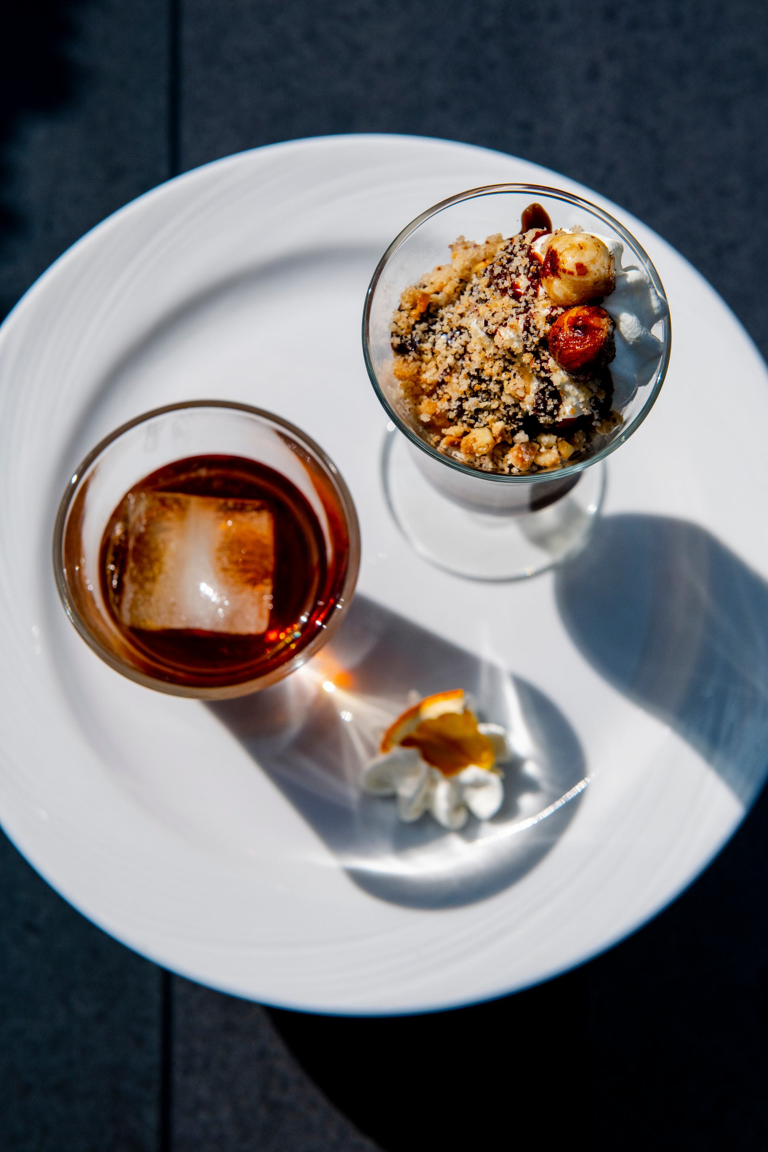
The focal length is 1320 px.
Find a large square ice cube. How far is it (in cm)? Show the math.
Location: (197, 563)
Edges: (127, 549), (271, 579)
Size in pixels = √((271 − 127)² + (579 − 549)²) = 147 px
Actual size ≈ 4.4 cm
Depth = focal length × actual size / size in pixels = 1320 × 4.4 / 147 = 39.5 cm
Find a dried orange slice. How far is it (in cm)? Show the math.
Location: (442, 734)
Edges: (396, 719), (493, 751)
Size in pixels = √((493 − 396)² + (751 − 719)²) = 102 px
Actual size ≈ 3.1 cm
Depth = focal length × actual size / size in pixels = 1320 × 3.1 / 102 = 40.1 cm
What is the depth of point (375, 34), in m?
0.531
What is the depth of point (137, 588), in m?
0.393
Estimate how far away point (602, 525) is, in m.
0.412
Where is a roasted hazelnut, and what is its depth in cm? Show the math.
Location: (577, 269)
Edges: (576, 303), (578, 232)
Size in pixels = √((578 − 576)² + (303 − 232)²) = 71 px
Actual size ≈ 1.8 cm
Depth = focal length × actual size / size in pixels = 1320 × 1.8 / 71 = 33.5 cm
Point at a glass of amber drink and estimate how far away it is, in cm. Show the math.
Location: (205, 549)
Edges: (55, 569), (357, 528)
Size in pixels = √((357 − 55)² + (569 − 528)²) = 305 px
Actual size ≈ 9.1 cm
Depth = focal length × actual size / size in pixels = 1320 × 9.1 / 305 = 39.4 cm
